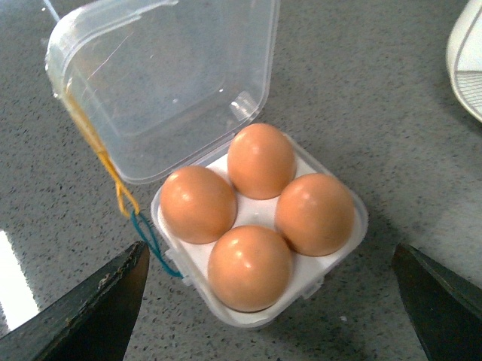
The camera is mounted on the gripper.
What is the position of the brown egg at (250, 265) in centimetres, measured from the camera along the axes x forward, y left, z up?

(13.2, -0.4, -3.6)

